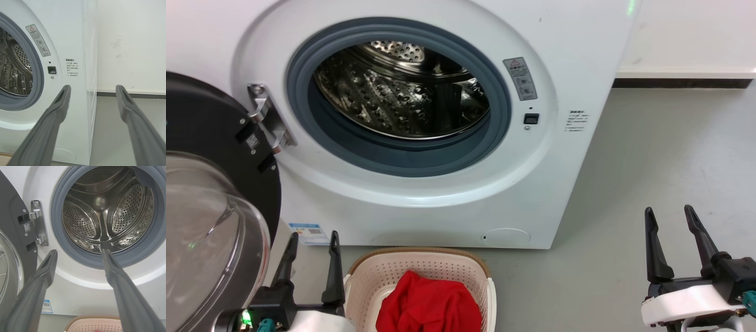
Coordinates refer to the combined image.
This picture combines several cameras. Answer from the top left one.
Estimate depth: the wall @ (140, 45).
The depth is 0.791m.
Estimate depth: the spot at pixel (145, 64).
The depth is 0.841m.
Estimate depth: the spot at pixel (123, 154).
The depth is 0.565m.
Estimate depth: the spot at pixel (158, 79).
The depth is 0.868m.
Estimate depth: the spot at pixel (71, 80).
The depth is 0.314m.
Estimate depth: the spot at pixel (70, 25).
The depth is 0.249m.
